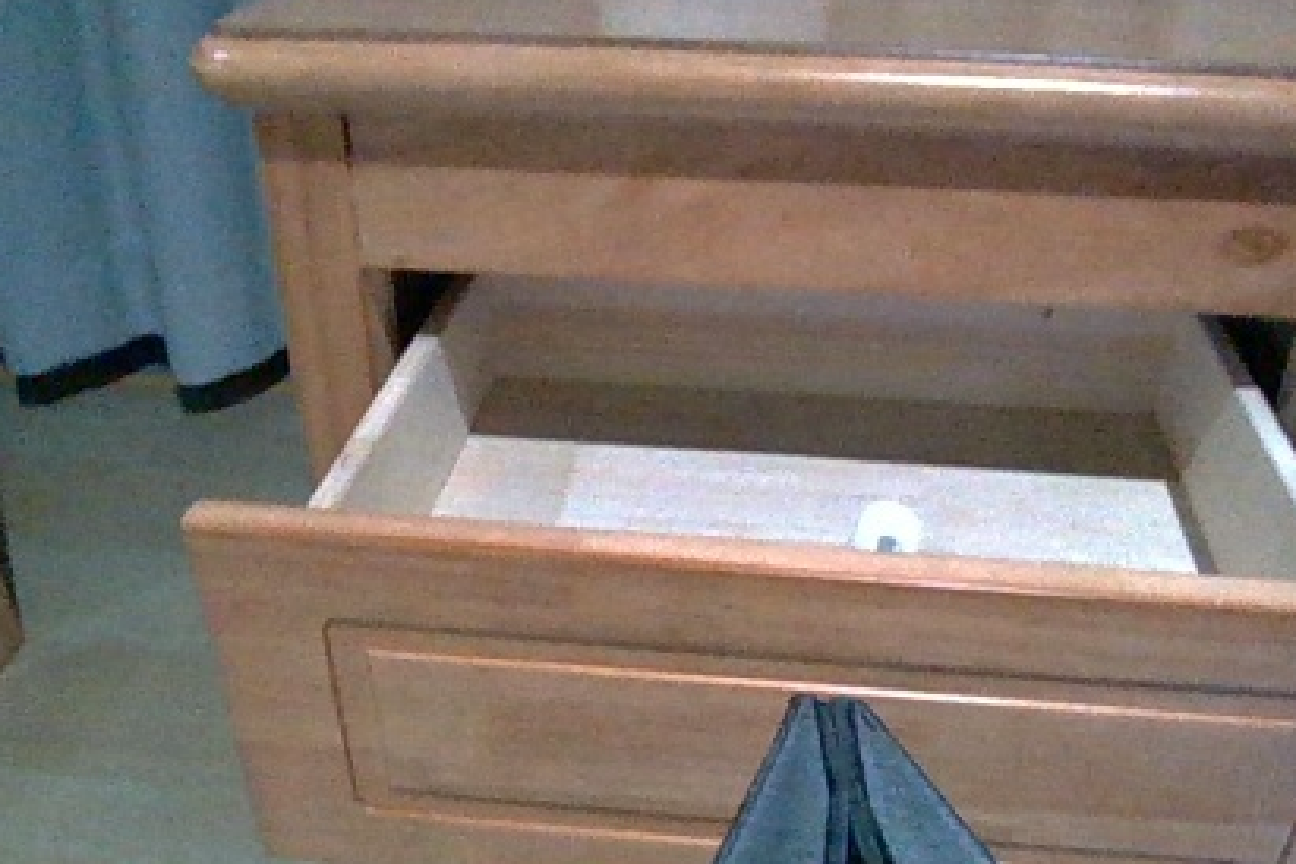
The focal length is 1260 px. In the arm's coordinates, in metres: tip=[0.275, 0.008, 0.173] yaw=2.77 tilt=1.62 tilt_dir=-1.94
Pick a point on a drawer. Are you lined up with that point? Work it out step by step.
Drawer: at (518, 717)
Where the gripper would land if lowered vertically: below the picture
Gap right in the picture ≈ -0.059 m
Gap up in the picture ≈ 0.227 m
Picture right, in the arm's axes = (cos(yaw), sin(yaw)) = (cos(2.77), sin(2.77)) = (-0.932, 0.363)
Picture up, in the arm's axes = (-sin(yaw), cos(yaw)) = (-0.363, -0.932)
Move = gap right · picture right + gap up · picture up = -0.059 · (-0.932, 0.363) + 0.227 · (-0.363, -0.932) = (-0.027, -0.233) m
Goal = tip + move = (0.275, 0.008) + (-0.027, -0.233) = (0.248, -0.225) m
Length of the move = √((-0.027)² + (-0.233)²) = 0.235 m
Lined up (within 0.02 m)? 0.235 ≥ 0.02, so no
